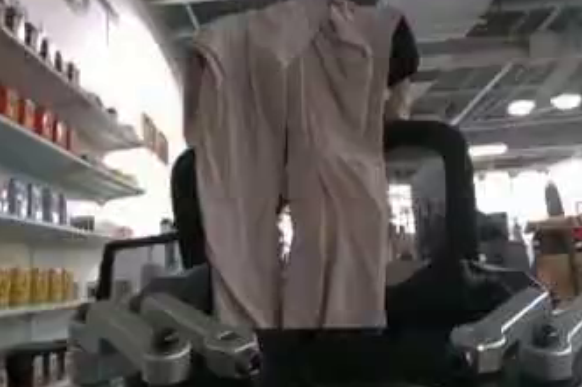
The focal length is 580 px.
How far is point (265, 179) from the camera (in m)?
0.80
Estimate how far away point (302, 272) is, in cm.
76.0
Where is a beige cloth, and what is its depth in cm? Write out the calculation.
Pixel: (291, 158)
Edge pixels: (197, 157), (384, 166)
Apparent size = sqrt((384 - 197)^2 + (166 - 157)^2) = 187 px
Actual size: about 25.4 cm
Depth = focal length * actual size / apparent size = 580 * 25.4 / 187 = 78.8 cm
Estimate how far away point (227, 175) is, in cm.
78.0
